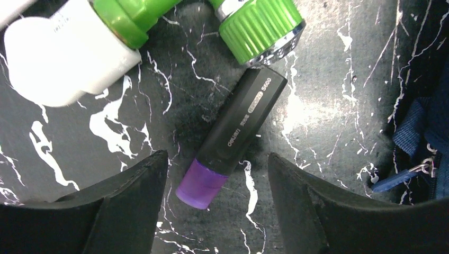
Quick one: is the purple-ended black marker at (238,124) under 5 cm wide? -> Yep
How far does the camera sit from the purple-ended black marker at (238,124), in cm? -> It's about 14.1 cm away.
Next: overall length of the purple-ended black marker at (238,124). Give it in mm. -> Roughly 104 mm.
